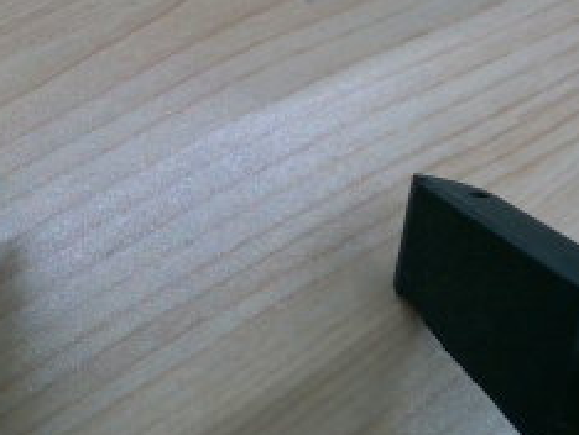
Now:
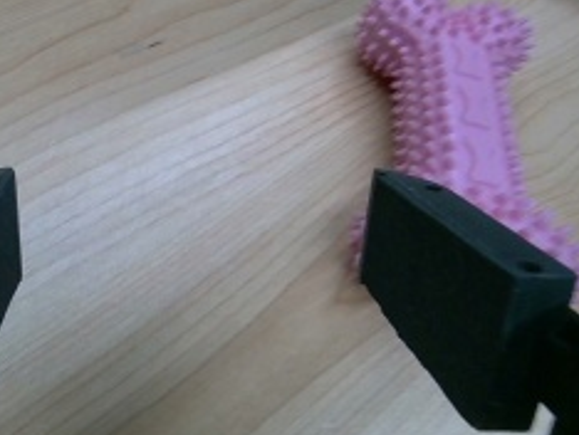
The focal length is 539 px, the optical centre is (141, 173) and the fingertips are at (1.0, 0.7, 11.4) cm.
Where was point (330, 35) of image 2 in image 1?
out of view
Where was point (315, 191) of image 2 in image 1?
out of view
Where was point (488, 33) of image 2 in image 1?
out of view
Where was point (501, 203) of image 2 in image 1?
out of view
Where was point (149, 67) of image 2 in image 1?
[349, 16]
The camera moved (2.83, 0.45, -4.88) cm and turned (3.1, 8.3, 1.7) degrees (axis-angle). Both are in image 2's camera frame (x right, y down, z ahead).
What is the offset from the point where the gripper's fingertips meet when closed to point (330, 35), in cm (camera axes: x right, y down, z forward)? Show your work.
In image 1: out of view, so can't triangulate
Depth ≈ 21.1 cm
Right of the camera = (x - centre x) * depth / focal length = (330 - 141) * 21.1 / 539 = 7.4 cm
Down from the camera = (y - centre y) * depth / focal length = (35 - 173) * 21.1 / 539 = -5.4 cm
Offset = (right, down, depth) - fingertips = (7.4, -5.4, 21.1) - (1.0, 0.7, 11.4) = (6.4, -6.1, 9.7) cm
Would closing now pinch that exact spot? no
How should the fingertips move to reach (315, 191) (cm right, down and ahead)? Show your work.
In image 1: out of view, so can't triangulate
Depth ≈ 17.1 cm
Right of the camera = (x - centre x) * depth / focal length = (315 - 141) * 17.1 / 539 = 5.5 cm
Down from the camera = (y - centre y) * depth / focal length = (191 - 173) * 17.1 / 539 = 0.6 cm
Offset = (right, down, depth) - fingertips = (5.5, 0.6, 17.1) - (1.0, 0.7, 11.4) = (4.5, -0.1, 5.7) cm
Would closing now pinch that exact spot? no
